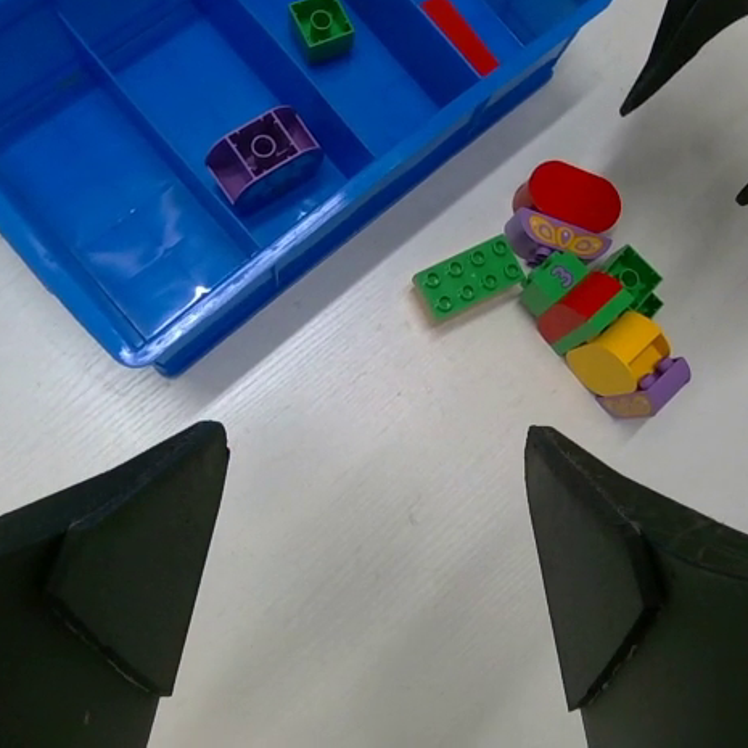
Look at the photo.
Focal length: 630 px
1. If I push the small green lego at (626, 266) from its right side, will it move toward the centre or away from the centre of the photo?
toward the centre
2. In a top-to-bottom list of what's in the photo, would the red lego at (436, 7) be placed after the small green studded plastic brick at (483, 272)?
no
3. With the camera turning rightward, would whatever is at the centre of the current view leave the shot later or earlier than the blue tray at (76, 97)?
later
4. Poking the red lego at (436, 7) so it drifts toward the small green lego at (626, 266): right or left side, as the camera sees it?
left
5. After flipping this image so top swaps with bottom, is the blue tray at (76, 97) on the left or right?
left
